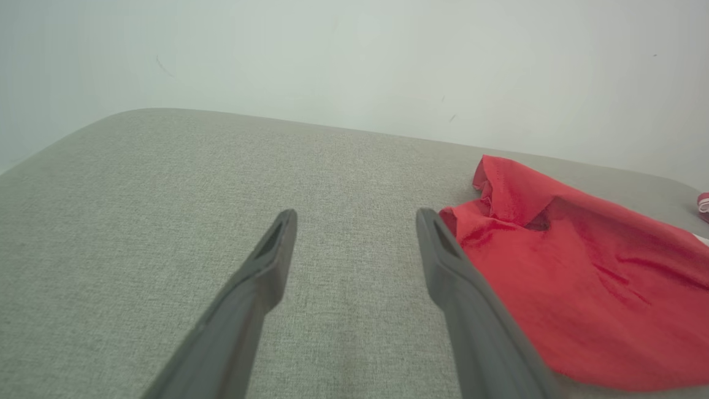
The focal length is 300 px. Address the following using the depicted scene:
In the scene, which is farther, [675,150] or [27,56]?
[675,150]

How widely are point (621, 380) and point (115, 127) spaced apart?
54.3cm

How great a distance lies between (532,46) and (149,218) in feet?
2.240

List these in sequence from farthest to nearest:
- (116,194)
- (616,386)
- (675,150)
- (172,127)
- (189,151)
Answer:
1. (675,150)
2. (172,127)
3. (189,151)
4. (116,194)
5. (616,386)

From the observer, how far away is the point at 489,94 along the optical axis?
0.617 meters

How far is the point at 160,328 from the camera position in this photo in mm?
169

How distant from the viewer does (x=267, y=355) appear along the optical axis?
0.549 feet

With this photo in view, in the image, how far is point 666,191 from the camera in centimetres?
44.2

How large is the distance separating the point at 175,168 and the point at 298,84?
363mm

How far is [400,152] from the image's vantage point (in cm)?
39.9

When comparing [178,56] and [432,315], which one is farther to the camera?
[178,56]

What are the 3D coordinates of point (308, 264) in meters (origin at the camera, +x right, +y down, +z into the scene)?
(-0.034, 0.048, 0.218)

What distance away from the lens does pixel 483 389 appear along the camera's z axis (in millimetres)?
58

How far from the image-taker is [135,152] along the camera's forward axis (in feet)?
1.024

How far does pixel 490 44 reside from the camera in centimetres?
56.7

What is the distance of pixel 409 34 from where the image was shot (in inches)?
21.74

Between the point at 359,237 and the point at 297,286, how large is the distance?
0.067 m

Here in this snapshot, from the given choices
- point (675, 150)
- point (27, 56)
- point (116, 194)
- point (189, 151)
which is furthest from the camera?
point (675, 150)

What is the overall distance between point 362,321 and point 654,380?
182mm

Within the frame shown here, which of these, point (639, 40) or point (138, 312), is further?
point (639, 40)

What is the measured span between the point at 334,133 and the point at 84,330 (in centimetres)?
34.2

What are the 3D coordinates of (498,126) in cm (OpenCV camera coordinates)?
(31.7, -16.1, 65.3)

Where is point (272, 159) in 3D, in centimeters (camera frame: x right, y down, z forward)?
(-9.1, -4.4, 32.8)
